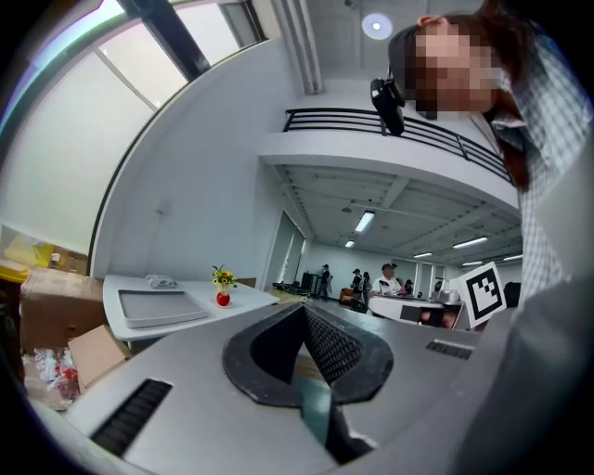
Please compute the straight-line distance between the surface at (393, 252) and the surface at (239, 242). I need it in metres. Approximately 5.254 m.
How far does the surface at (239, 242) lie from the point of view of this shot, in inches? Around 68.6 in.
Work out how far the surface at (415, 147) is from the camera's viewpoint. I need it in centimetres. Approximately 131.1 cm.
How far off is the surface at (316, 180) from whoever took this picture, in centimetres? Depth: 256.2 cm.
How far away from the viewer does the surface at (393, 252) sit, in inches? I'd say 185.3 in.
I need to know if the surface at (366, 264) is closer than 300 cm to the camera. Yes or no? no
